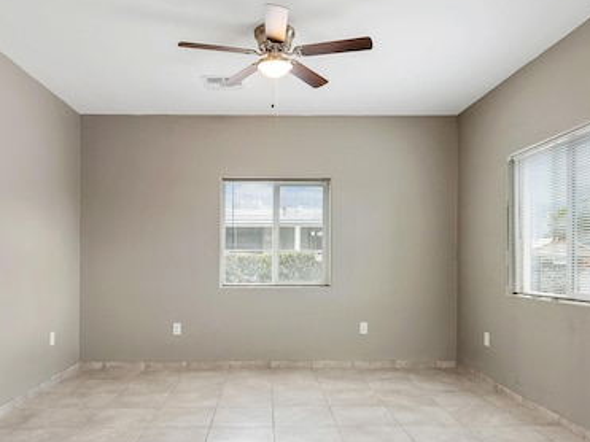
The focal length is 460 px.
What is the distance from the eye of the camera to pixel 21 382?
3.55 m

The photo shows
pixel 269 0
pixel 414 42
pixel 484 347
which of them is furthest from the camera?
pixel 484 347

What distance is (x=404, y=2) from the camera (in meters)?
2.92

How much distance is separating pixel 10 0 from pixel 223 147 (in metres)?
2.50

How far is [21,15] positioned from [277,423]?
3.18 metres

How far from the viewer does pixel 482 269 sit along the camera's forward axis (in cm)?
457

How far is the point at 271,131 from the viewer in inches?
200

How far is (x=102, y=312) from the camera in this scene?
479 cm

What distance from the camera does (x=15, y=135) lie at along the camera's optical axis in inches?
142

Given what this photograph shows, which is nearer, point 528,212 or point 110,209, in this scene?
point 528,212

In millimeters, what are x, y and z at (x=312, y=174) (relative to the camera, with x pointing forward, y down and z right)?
(5089, -494, 176)

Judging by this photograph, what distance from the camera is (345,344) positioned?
16.3 feet

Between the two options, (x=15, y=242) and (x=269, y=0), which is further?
(x=15, y=242)

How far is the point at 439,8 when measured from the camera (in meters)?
3.00

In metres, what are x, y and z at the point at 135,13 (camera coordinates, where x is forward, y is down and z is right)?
(2.93, -1.29, -1.00)

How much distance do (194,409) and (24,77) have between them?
304cm

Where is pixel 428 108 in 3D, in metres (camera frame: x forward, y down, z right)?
(4.98, -1.14, 1.36)

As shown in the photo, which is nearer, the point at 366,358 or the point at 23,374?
the point at 23,374

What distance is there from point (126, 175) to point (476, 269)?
3.74 m

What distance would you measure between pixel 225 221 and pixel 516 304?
292cm

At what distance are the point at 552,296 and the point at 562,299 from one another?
146 mm

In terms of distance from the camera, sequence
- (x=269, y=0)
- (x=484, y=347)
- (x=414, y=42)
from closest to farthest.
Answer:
(x=269, y=0), (x=414, y=42), (x=484, y=347)

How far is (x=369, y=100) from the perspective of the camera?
467 centimetres
